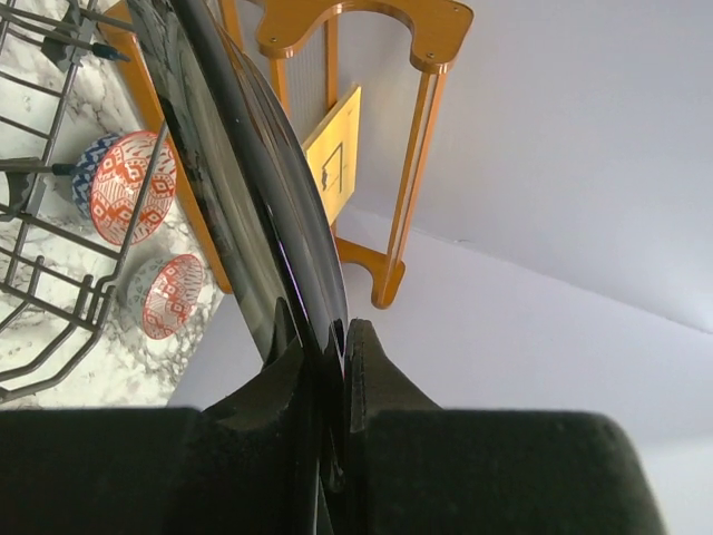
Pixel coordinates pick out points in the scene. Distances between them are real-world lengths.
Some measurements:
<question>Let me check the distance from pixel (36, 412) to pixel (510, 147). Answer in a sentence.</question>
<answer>As the crow flies, pixel (36, 412) to pixel (510, 147) is 658mm.</answer>
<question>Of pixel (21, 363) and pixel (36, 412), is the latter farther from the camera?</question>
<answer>nope</answer>
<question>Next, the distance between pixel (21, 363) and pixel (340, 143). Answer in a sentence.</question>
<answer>The Euclidean distance from pixel (21, 363) to pixel (340, 143) measures 458mm.</answer>
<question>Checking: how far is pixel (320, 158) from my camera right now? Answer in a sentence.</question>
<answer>The scene depth at pixel (320, 158) is 575mm.</answer>
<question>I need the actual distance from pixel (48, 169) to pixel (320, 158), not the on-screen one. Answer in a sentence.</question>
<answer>The vector from pixel (48, 169) to pixel (320, 158) has a length of 331mm.</answer>
